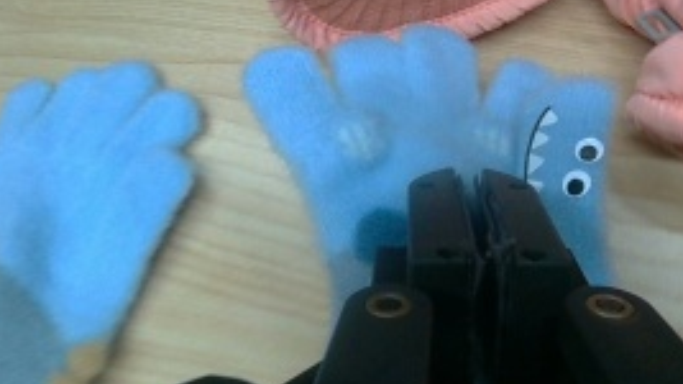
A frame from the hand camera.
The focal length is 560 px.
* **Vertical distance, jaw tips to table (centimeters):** 4.6
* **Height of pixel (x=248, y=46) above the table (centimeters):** 0.0
